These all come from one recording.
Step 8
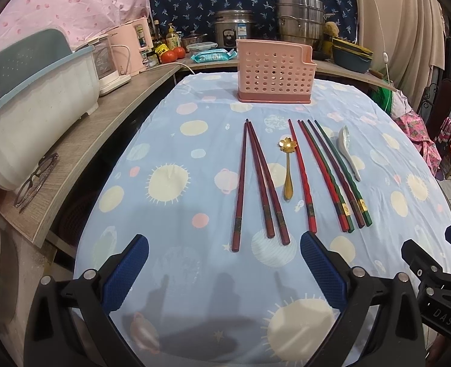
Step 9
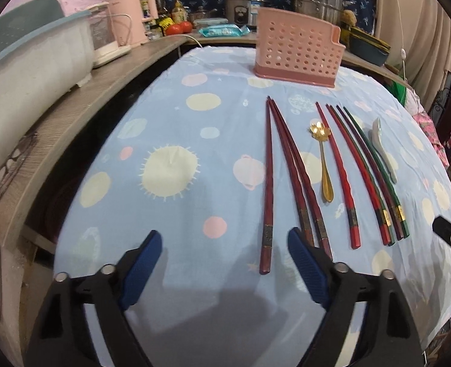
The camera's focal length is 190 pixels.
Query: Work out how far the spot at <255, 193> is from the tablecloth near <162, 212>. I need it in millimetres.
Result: Somewhere around 87 mm.
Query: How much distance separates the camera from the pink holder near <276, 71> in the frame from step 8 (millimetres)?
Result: Maybe 341 mm.
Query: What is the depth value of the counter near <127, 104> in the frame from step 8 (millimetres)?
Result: About 361 mm.
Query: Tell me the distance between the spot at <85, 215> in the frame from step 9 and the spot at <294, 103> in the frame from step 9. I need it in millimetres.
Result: That's roughly 323 mm.
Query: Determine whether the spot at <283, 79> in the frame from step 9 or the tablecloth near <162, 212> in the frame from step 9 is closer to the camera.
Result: The nearer one is the tablecloth near <162, 212> in the frame from step 9.
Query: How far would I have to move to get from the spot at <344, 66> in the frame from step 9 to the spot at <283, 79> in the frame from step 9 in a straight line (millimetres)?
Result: Straight line: 555 mm.
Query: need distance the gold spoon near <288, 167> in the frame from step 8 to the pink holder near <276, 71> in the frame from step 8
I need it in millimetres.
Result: approx 237 mm
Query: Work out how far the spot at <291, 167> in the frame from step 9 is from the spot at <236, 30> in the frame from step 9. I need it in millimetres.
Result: 699 mm or so.
